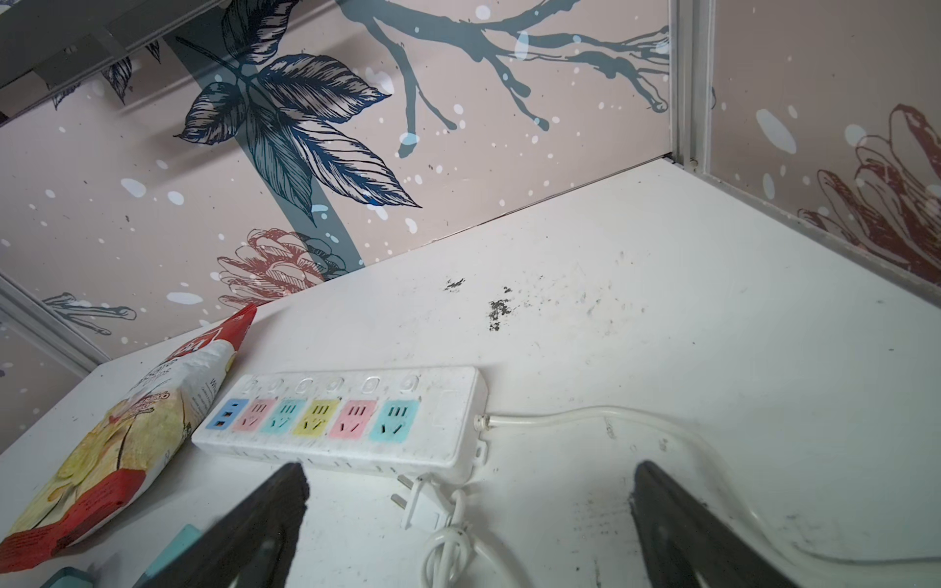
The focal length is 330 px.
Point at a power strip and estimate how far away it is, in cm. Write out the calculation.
Position in the image: (370, 421)
Edges: (338, 469), (340, 371)
Apparent span = √((340 − 338)² + (469 − 371)²) = 98 px
Real span ≈ 8.6 cm
Depth = focal length × real span ÷ apparent span = 330 × 8.6 ÷ 98 = 29.0 cm
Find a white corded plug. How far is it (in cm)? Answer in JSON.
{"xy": [433, 513], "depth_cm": 20.3}
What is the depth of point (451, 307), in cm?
39.8
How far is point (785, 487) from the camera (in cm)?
17.2
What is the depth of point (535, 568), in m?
0.184
